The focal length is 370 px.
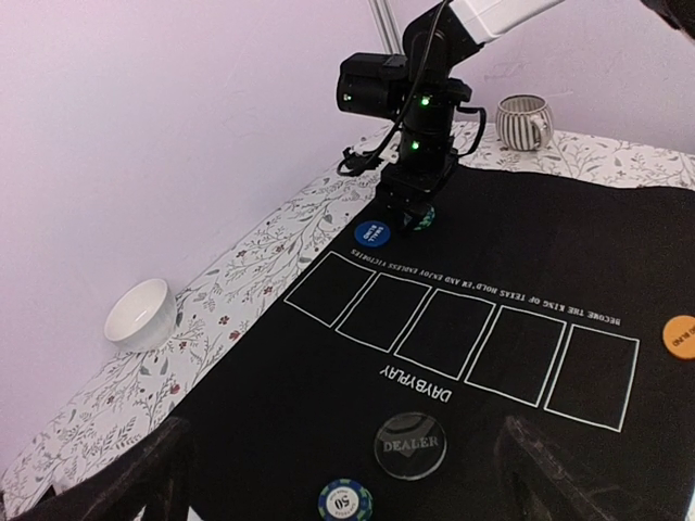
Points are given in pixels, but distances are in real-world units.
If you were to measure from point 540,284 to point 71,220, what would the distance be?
59.9 cm

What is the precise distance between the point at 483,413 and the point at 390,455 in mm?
86

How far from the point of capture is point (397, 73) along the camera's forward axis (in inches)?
13.41

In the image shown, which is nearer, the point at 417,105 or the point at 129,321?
the point at 417,105

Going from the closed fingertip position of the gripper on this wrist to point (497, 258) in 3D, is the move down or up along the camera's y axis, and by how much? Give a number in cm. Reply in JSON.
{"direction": "up", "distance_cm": 4.8}

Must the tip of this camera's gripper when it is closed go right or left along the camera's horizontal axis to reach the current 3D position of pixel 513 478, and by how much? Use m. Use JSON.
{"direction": "right", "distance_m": 0.046}

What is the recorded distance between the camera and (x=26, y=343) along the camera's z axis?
15.54 inches

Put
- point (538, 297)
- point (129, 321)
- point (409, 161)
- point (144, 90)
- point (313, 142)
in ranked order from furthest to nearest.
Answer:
1. point (313, 142)
2. point (129, 321)
3. point (144, 90)
4. point (409, 161)
5. point (538, 297)

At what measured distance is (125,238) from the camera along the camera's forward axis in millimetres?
485

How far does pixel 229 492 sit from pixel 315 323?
206 millimetres

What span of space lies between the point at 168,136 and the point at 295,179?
0.258m

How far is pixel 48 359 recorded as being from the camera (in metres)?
0.422

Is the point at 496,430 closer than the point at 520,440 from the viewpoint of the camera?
No

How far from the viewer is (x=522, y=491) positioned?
78 mm

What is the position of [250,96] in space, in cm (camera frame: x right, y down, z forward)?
(-15.8, -26.8, 57.0)

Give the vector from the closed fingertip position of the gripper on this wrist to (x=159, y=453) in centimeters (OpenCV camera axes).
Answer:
(-4.6, -0.3, -1.9)

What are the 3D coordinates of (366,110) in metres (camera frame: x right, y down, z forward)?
(0.024, -0.159, 0.383)

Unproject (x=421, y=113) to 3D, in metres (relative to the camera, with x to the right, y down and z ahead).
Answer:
(0.080, -0.147, 0.359)

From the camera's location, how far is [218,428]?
337mm

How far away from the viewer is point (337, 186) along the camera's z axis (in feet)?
2.175

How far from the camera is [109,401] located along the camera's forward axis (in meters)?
0.429

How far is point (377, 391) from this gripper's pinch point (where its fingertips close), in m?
0.250

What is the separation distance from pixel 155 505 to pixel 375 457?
243 millimetres

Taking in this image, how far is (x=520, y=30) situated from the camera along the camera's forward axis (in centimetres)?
55.0

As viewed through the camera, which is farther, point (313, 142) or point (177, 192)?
point (313, 142)

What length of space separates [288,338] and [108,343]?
32.6 cm

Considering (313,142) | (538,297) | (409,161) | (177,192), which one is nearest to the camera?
(538,297)
